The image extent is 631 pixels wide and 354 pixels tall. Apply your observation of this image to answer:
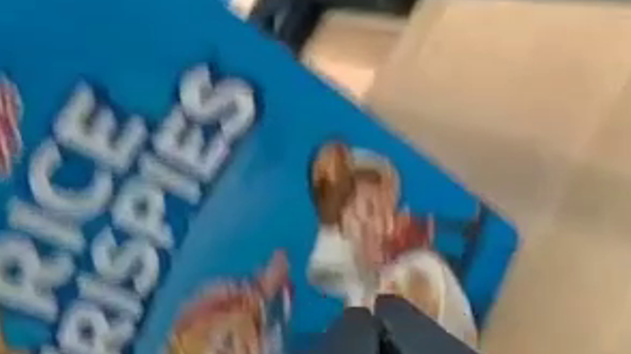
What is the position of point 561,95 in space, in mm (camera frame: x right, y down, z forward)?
(58, -19, 166)

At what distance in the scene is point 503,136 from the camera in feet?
0.57

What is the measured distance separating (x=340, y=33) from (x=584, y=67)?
1.279 feet

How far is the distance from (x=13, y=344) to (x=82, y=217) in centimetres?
2.4

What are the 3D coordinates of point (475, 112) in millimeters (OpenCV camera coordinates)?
(42, -17, 184)

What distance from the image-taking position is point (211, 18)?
12.5 cm

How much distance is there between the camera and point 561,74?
16.9 centimetres

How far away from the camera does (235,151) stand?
0.13 meters

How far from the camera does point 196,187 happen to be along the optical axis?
0.421 ft

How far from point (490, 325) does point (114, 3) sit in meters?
0.10

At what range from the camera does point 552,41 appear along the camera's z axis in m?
0.18

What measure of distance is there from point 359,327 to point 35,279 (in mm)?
60

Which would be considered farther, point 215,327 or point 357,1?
point 357,1

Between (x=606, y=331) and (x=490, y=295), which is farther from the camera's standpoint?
(x=490, y=295)

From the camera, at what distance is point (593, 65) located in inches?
6.44

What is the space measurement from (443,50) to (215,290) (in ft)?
0.36

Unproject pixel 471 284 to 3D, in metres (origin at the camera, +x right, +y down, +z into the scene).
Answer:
(0.034, 0.024, 0.153)

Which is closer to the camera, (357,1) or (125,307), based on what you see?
(125,307)

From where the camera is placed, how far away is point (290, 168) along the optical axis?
0.14 m

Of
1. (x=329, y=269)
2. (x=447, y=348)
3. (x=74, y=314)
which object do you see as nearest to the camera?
(x=447, y=348)

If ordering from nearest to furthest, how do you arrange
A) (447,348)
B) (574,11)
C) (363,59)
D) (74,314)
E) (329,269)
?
1. (447,348)
2. (74,314)
3. (329,269)
4. (574,11)
5. (363,59)

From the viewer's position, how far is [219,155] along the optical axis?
0.424 ft

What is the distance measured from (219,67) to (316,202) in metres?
0.03
